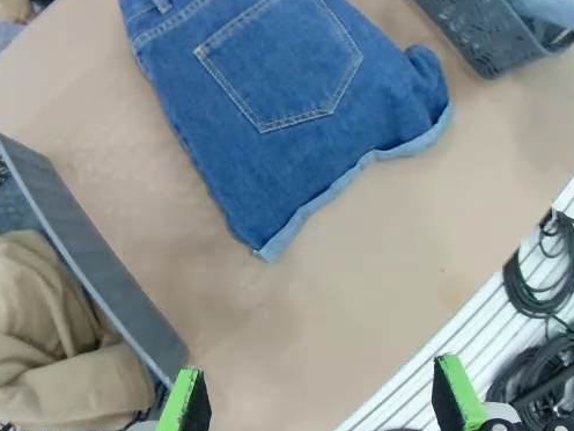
Input: 90 cm — is pixel 56,38 closer than that to the camera? (Y/N)
Output: Y
Input: Give me the depth of pixel 306,343. [cm]
Output: roughly 42.5 cm
Input: Find the distance between pixel 208,269 and pixel 124,152. [cm]
Output: roughly 15.1 cm
Input: Along the viewing direction, how far away is pixel 124,152, in cm?
Output: roughly 41.2 cm
Input: How do pixel 397,37 and pixel 403,394 compare, which is closer to the camera?
Output: pixel 397,37
Input: How far from the camera would you say pixel 161,86 is, in cm?
Output: roughly 38.5 cm
Input: What depth does the camera see pixel 208,269 at, in cm?
Output: roughly 41.7 cm
